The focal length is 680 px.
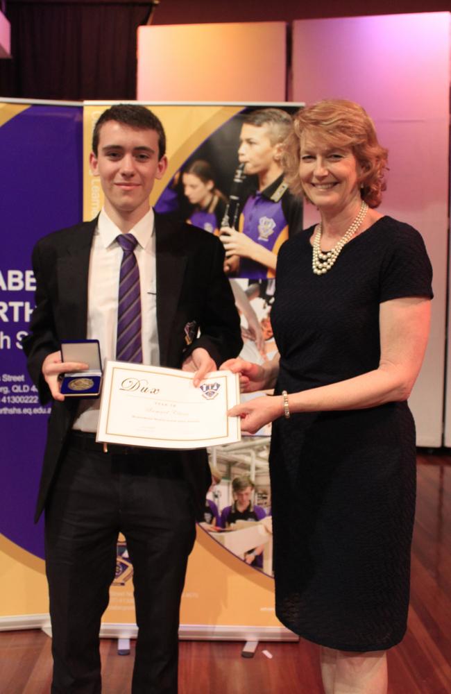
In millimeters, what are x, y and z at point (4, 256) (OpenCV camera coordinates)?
(-917, -376, 2838)

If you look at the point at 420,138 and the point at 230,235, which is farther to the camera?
the point at 420,138

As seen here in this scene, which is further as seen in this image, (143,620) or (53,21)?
(53,21)

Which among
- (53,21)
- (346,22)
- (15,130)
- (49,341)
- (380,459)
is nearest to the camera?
(380,459)

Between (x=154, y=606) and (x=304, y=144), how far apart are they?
4.34 feet

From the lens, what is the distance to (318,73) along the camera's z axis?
20.6 feet

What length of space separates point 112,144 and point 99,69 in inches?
241

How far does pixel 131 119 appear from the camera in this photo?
187 centimetres

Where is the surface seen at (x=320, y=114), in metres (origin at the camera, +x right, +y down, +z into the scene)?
(0.23, -0.58, 1.69)

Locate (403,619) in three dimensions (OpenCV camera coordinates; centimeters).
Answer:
(45, 69, 174)

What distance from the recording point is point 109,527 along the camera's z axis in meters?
1.89

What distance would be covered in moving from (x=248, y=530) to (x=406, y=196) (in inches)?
174

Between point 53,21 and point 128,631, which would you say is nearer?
point 128,631

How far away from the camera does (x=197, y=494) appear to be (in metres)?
1.93

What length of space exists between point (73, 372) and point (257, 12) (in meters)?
6.43

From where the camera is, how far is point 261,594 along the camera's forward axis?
2980mm

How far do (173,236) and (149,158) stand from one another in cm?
24

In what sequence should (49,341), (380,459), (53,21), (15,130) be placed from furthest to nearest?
(53,21)
(15,130)
(49,341)
(380,459)

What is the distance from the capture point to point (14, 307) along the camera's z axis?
2.84m

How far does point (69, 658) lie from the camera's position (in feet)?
6.28

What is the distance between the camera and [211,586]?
2988mm

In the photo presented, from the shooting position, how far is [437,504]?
512 centimetres

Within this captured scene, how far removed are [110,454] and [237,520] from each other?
1237 mm
